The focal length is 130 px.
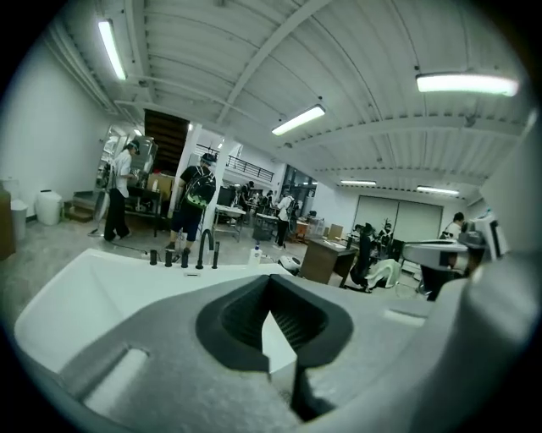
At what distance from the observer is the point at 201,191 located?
160.5cm

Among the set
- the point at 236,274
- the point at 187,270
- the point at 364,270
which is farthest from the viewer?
the point at 364,270

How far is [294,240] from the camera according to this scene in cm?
460.1

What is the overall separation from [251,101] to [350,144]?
88.26 inches

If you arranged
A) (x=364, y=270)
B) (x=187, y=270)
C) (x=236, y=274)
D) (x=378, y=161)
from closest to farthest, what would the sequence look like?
(x=187, y=270), (x=236, y=274), (x=364, y=270), (x=378, y=161)

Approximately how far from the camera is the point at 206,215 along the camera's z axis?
9.349 ft

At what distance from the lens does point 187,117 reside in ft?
7.32

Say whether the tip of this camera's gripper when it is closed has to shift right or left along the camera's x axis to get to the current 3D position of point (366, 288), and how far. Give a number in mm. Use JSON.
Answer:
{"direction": "right", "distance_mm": 1496}

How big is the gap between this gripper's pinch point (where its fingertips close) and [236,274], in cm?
86.7

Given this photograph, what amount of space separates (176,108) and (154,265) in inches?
131.23

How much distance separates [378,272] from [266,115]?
10.770 feet

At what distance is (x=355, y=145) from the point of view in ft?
7.83

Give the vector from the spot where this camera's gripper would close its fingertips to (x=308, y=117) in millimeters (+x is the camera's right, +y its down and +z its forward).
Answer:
(578, -1532, 1554)

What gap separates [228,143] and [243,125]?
1.931 feet

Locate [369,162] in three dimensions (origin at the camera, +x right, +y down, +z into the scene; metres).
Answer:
(2.656, -1.374, 2.812)

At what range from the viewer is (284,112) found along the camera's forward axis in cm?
205.9

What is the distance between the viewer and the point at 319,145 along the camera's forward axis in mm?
2897

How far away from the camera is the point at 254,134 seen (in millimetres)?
3167

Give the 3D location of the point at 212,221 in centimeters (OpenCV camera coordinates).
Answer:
(-139.5, 19.8, 296.3)

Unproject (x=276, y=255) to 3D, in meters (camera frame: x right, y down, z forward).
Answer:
(0.139, 0.977, 2.896)

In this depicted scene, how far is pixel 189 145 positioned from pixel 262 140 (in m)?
1.99

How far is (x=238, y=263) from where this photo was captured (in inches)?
84.84

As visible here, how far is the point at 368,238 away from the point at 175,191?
3.77m

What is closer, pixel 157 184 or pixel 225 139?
pixel 157 184

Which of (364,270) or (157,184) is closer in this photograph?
(364,270)

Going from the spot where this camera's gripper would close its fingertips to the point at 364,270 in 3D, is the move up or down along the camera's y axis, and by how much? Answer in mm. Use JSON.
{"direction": "down", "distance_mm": 719}

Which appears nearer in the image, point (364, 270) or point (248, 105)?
point (364, 270)
